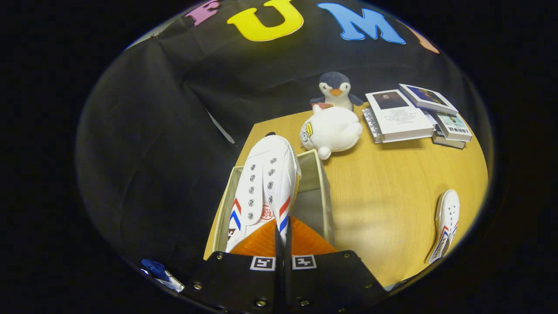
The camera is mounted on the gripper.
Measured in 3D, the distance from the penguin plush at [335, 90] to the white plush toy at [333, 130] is 16.0 cm.
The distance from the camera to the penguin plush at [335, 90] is 37.6 cm.
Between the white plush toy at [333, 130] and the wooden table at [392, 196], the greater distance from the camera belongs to the white plush toy.
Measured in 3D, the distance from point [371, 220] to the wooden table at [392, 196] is 8.9 cm.
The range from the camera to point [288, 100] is 69.3 cm.
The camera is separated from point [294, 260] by 6.6 cm.
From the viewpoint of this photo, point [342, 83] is 35.3 cm away.
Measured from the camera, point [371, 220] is 26.5 cm away.
